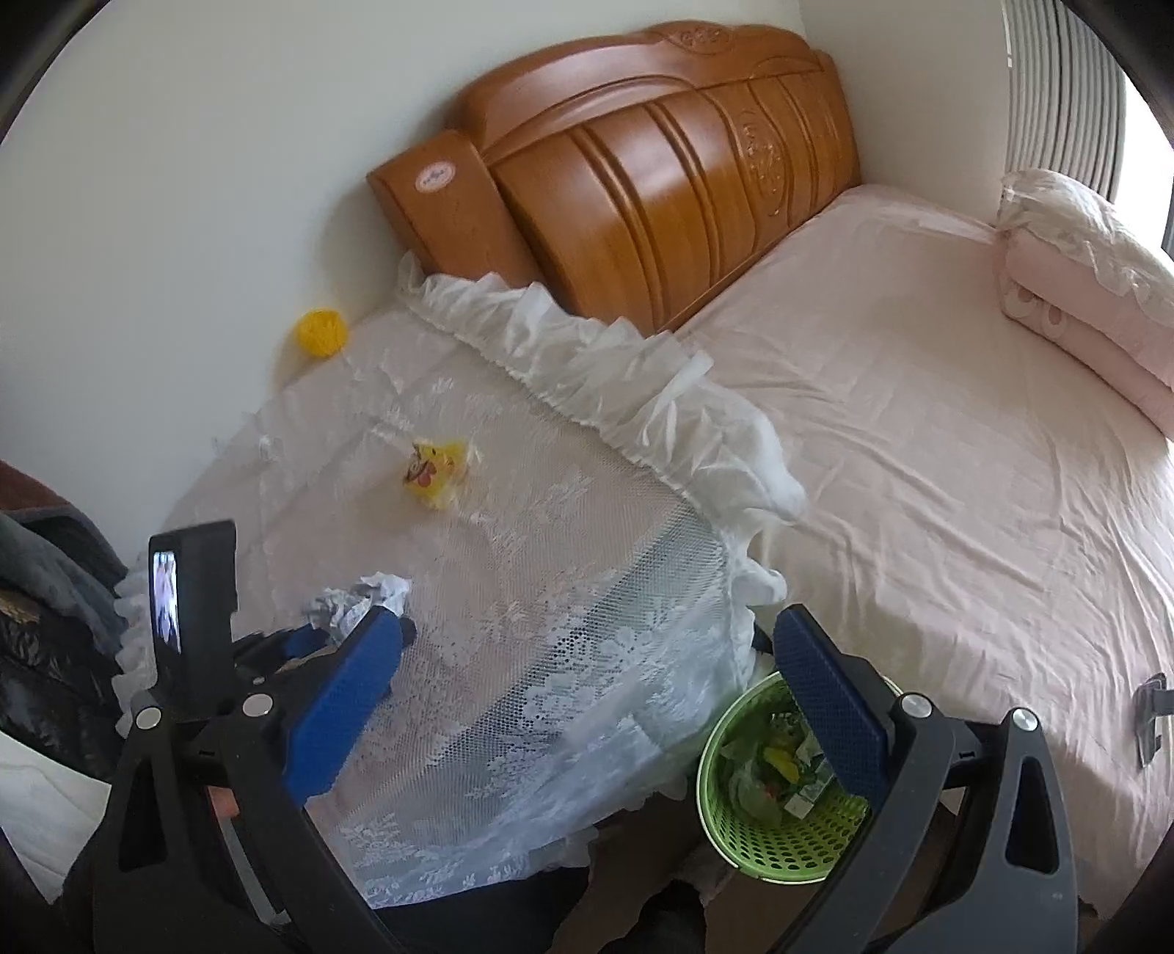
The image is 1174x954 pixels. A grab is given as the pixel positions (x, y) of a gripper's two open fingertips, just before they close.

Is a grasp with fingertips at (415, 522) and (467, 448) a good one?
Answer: Yes

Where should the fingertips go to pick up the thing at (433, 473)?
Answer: [[409, 522], [481, 443]]

